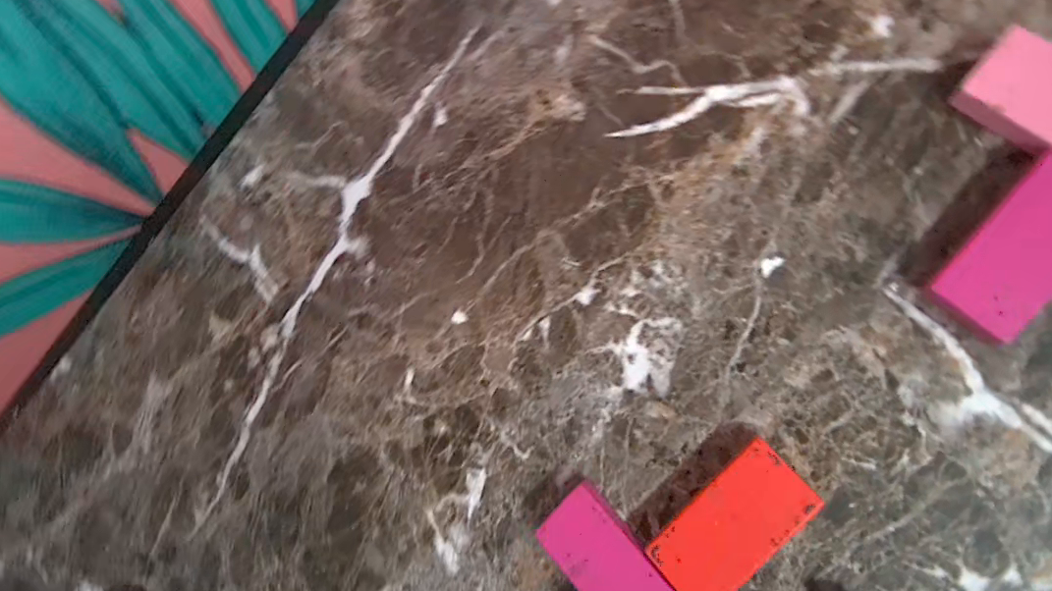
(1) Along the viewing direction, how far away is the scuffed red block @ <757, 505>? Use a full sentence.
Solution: In camera coordinates, the scuffed red block @ <757, 505> has a depth of 243 millimeters.
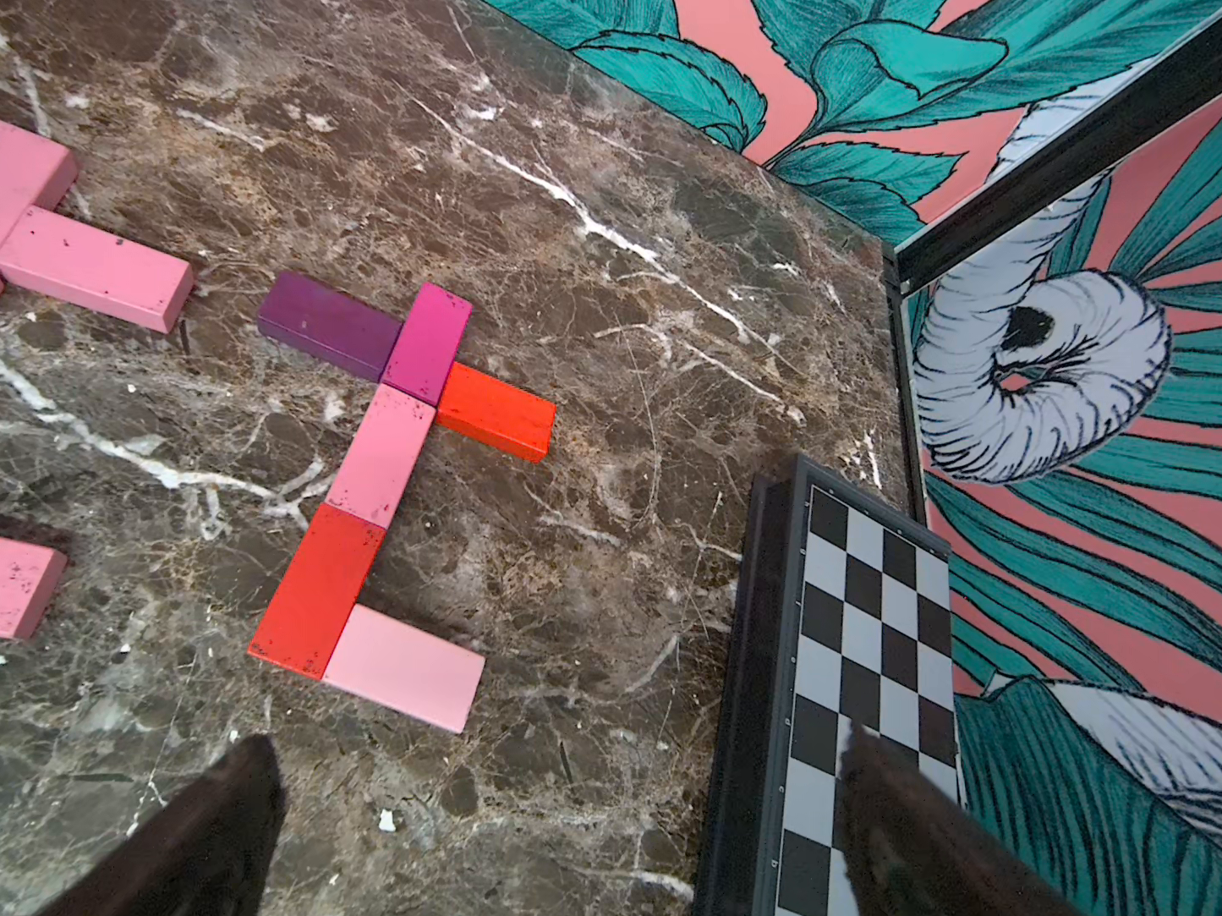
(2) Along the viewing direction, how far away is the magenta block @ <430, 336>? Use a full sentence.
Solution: In camera coordinates, the magenta block @ <430, 336> has a depth of 293 millimeters.
